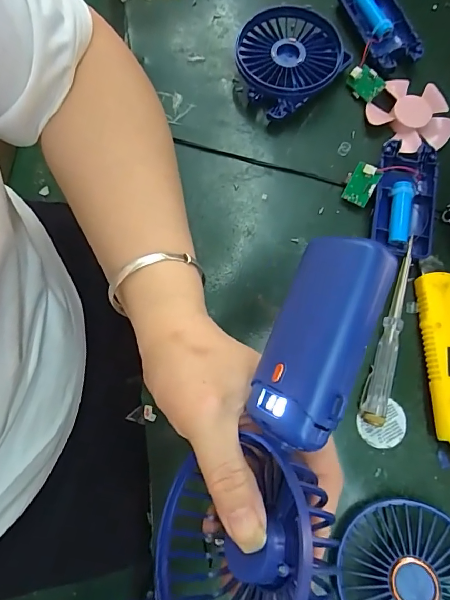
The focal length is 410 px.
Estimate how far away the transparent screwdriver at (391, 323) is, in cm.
29.5
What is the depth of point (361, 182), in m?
0.318
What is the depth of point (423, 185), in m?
0.310
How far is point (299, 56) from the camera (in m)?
0.330
